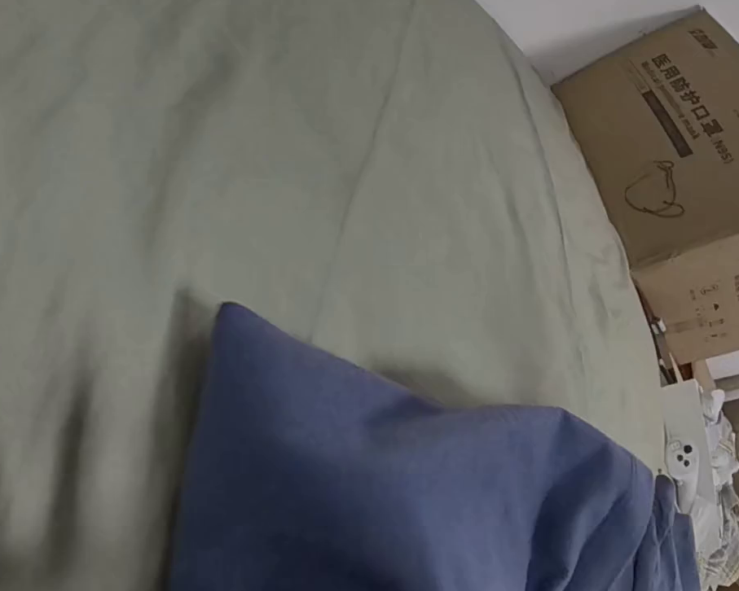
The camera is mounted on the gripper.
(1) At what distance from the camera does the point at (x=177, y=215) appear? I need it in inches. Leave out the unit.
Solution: 4.7
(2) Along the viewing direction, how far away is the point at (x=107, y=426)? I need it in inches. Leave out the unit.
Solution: 3.3
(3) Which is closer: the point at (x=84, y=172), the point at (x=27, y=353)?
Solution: point at (x=27, y=353)
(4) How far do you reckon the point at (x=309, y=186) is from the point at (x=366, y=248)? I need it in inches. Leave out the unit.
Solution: 1.2
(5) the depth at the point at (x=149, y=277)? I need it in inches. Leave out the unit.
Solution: 4.2
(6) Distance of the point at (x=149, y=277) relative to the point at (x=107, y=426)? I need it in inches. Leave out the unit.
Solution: 1.5
